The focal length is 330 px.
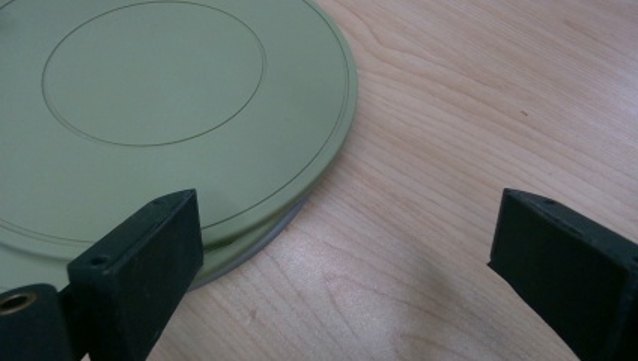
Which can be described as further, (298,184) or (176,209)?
(298,184)

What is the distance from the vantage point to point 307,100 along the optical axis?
132mm

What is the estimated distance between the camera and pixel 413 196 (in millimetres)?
132

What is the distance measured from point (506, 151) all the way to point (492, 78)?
1.84 inches

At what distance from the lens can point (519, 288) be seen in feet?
0.27

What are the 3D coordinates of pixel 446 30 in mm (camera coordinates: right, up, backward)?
(74, 87, -188)

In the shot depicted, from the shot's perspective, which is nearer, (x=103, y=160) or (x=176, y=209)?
(x=176, y=209)

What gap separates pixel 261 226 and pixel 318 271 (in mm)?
25

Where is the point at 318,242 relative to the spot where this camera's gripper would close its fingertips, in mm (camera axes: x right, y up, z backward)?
(-9, -14, -6)

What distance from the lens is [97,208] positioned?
10.2 cm

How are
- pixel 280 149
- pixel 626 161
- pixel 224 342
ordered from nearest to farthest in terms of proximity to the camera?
pixel 224 342
pixel 280 149
pixel 626 161

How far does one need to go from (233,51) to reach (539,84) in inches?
6.19

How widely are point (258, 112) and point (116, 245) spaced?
0.260ft

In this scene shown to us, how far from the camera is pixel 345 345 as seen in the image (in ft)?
0.34

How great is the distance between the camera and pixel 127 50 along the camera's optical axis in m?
0.14

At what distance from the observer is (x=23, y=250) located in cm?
8.6

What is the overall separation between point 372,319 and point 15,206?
118 mm

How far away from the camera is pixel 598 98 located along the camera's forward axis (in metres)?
0.17

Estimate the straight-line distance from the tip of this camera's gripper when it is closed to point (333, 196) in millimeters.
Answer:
16

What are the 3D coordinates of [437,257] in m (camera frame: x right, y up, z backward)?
(0.044, -0.028, -0.120)

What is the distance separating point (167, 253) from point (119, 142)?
0.07 metres

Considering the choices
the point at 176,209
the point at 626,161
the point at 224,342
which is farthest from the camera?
the point at 626,161

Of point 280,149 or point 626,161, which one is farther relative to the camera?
point 626,161

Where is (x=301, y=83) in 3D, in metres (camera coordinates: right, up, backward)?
(-0.007, 0.041, -0.136)

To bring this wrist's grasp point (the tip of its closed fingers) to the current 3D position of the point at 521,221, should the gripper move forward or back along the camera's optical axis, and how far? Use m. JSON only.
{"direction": "back", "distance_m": 0.033}

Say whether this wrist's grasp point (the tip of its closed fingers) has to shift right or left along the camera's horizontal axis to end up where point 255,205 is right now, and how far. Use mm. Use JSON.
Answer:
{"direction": "left", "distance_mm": 30}

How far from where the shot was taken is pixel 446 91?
0.16 metres
